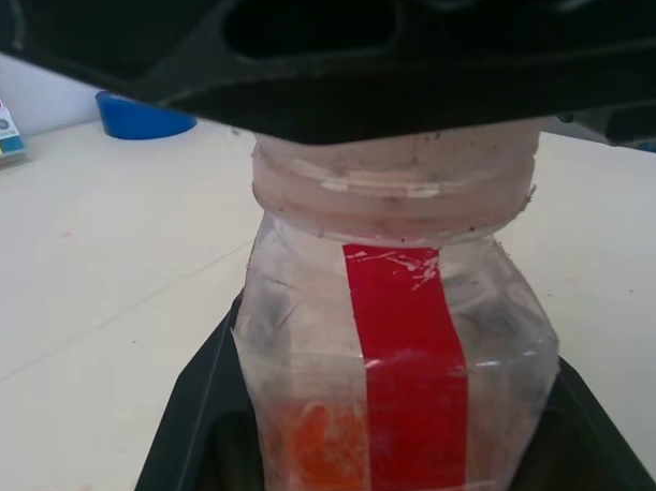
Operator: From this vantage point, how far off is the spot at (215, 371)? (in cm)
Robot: 6.4
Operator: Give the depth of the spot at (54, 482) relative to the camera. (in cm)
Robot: 17.6
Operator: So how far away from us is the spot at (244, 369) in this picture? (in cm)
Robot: 6.3
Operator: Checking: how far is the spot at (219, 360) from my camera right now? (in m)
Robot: 0.066
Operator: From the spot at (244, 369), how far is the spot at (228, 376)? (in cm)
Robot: 0.3
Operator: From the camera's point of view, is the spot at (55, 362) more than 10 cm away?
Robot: yes
